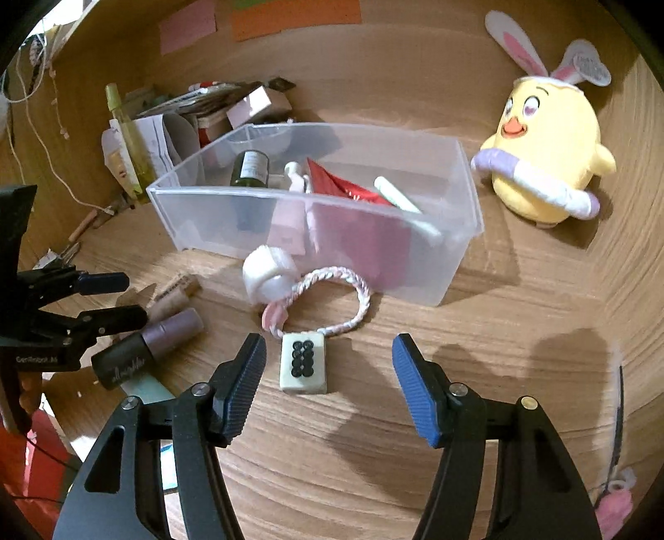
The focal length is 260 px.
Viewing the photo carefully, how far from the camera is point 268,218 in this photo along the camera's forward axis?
16.3 centimetres

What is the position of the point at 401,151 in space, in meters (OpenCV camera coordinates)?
(0.079, -0.132, 0.243)

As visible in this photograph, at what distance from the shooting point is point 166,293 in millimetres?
183

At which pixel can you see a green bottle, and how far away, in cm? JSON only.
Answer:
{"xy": [248, 168], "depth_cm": 24.0}

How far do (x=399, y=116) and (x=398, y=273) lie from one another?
0.284 meters

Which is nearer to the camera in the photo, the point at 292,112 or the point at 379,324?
the point at 379,324

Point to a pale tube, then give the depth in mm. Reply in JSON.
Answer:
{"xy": [396, 195], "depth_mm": 241}

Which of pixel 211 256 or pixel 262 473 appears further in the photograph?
pixel 211 256

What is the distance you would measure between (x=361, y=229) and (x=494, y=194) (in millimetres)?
249

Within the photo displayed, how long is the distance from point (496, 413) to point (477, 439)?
2.0 centimetres

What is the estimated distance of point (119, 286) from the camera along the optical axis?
0.598 ft

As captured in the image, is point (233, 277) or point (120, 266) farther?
point (120, 266)

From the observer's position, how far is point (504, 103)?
0.232 m

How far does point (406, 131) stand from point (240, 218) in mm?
185

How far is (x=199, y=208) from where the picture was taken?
179 mm

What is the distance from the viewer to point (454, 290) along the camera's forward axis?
180mm

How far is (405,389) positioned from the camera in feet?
0.311

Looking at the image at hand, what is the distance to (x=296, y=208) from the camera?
0.147 metres

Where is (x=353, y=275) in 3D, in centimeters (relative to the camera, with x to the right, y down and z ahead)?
(1.8, -0.1, 17.1)

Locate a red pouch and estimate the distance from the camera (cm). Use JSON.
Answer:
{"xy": [348, 191], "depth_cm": 17.9}
